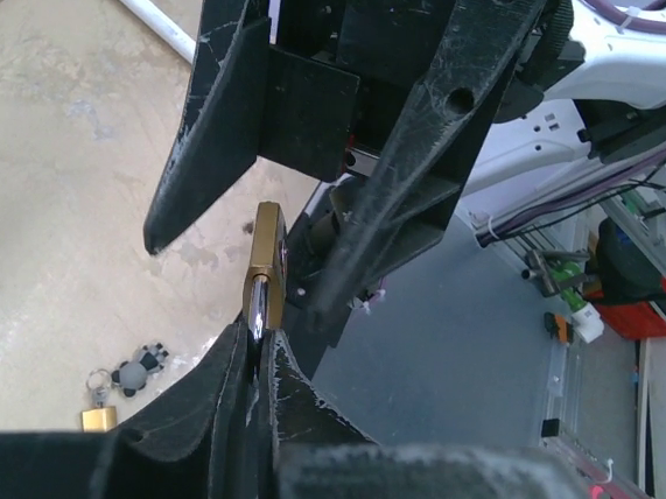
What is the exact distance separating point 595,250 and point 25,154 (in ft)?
6.015

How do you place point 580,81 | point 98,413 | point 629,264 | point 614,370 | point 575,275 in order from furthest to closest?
point 614,370
point 629,264
point 575,275
point 98,413
point 580,81

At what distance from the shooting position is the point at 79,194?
50.2 centimetres

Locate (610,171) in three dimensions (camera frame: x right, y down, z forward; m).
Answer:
(0.391, -0.110, 0.750)

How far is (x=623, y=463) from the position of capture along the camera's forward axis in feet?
8.036

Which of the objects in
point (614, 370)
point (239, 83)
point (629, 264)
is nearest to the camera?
point (239, 83)

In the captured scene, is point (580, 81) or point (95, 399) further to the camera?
point (95, 399)

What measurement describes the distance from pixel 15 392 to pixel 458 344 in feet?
1.921

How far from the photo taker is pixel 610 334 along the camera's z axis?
285.0 cm

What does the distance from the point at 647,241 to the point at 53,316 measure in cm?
132.6

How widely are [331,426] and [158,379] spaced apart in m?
0.450

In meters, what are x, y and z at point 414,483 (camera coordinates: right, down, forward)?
(0.005, 0.016, 0.034)

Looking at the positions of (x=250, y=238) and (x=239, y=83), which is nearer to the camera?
(x=239, y=83)

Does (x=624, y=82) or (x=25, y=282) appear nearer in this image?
(x=624, y=82)

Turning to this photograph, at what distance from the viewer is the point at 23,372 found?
412 millimetres

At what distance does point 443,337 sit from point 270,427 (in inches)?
27.62

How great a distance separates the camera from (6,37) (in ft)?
1.681

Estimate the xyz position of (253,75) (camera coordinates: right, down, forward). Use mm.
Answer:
(-29, -64, 181)

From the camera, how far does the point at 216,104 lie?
164 mm

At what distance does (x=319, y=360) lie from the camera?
600 millimetres

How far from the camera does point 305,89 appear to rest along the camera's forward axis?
0.193 m

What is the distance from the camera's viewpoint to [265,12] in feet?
0.564

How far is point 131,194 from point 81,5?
0.259 metres
